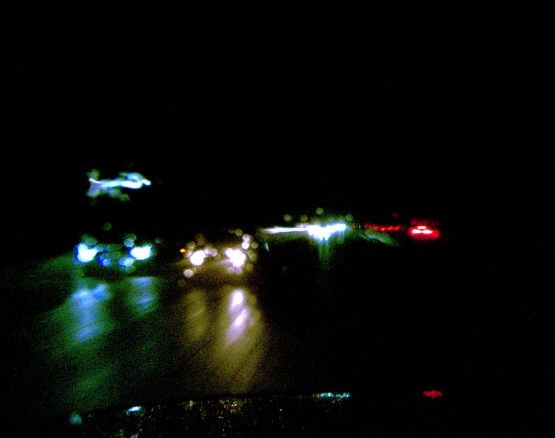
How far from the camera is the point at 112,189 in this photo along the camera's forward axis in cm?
1301

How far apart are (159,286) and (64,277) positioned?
5436mm

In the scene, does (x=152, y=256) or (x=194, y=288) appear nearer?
(x=194, y=288)

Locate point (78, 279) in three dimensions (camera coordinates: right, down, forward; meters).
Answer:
(-6.81, 2.15, 12.82)

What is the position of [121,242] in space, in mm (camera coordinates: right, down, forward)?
(-5364, 831, 12663)

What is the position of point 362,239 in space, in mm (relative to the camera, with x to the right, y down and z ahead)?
(8217, 2031, 30474)

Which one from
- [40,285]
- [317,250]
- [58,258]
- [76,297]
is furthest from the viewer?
[317,250]

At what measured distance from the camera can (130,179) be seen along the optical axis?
1408 centimetres

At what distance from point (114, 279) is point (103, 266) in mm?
735

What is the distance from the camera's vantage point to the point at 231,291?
937 cm

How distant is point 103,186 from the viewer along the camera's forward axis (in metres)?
13.2

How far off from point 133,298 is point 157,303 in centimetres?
112

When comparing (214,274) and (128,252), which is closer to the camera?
(214,274)

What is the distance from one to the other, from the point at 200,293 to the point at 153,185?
5603mm

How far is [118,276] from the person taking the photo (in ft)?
42.1

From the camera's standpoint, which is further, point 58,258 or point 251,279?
point 58,258

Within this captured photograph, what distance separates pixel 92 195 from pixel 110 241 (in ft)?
5.93

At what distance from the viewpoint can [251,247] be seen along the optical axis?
1074cm

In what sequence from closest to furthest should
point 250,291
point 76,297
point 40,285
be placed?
point 250,291, point 76,297, point 40,285

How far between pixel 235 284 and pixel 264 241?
3.10m

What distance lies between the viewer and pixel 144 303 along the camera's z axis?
26.6 ft

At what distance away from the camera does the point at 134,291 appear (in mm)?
9860

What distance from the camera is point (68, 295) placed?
9826mm
